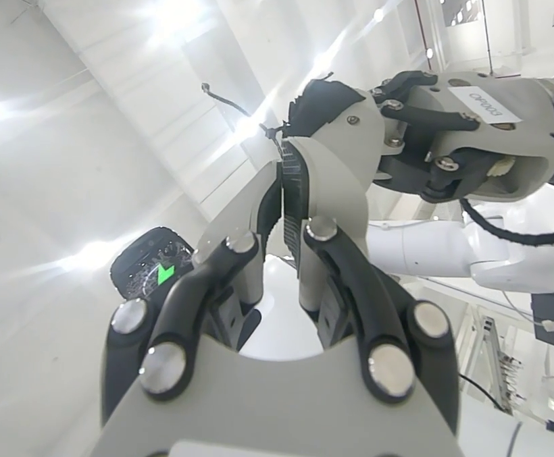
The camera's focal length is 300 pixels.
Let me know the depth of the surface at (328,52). 372 cm
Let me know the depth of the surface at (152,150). 273 cm
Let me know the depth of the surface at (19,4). 192 cm
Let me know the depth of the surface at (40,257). 255 cm
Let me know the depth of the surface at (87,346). 308 cm
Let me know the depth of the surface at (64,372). 303 cm
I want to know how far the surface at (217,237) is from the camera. 10 cm
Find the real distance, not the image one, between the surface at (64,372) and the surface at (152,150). 205 cm
